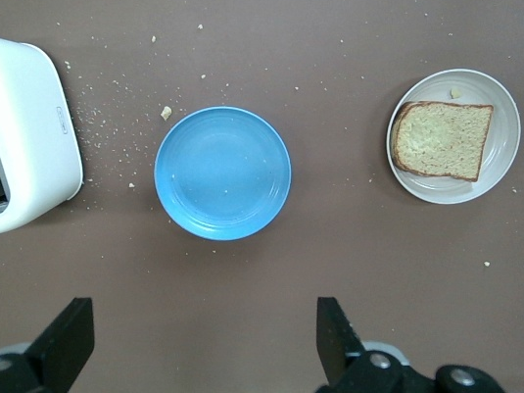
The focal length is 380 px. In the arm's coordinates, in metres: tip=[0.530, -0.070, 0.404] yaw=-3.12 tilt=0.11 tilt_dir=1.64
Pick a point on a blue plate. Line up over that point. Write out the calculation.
Blue plate: pixel (221, 162)
Spot straight below the gripper: (222, 150)
Error right in the picture ~ 0.000 m
Error up in the picture ~ -0.018 m
Picture right, in the arm's axes = (cos(yaw), sin(yaw)) = (cos(-3.12), sin(-3.12)) = (-1.000, -0.022)
Picture up, in the arm's axes = (-sin(yaw), cos(yaw)) = (0.022, -1.000)
Move = error right * picture right + error up * picture up = 0.000 * (-1.000, -0.022) + (-0.018) * (0.022, -1.000) = (0.000, 0.018) m
Goal = tip + move = (0.530, -0.070) + (0.000, 0.018) = (0.530, -0.052) m
Distance to move = sqrt(0.000**2 + 0.018**2) = 0.018 m
Already lined up (within 0.02 m)? 0.018 < 0.02, so yes
